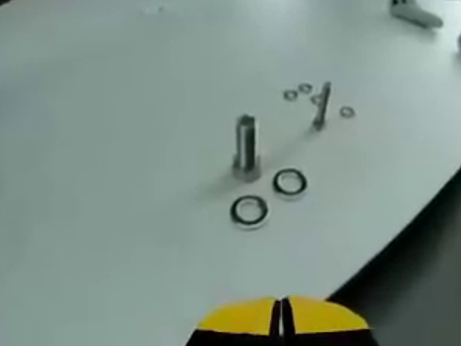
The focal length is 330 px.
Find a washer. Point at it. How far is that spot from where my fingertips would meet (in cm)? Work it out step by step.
Where the fingertips would meet: at (268, 278), depth ~ 12.4 cm
Washer: at (249, 204), depth ~ 31.1 cm
Forward = object depth - fingertip depth = 31.1 - 12.4 = 18.7 cm
Right of the fingertips ~ -2.2 cm
Down from the fingertips ~ 0.0 cm
Distance = sqrt(forward**2 + right**2 + down**2) = sqrt(18.7**2 + (-2.2)**2 + 0.0**2) = 18.8 cm
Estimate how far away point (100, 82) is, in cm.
43.0
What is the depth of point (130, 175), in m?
0.325
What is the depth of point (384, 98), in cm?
43.7
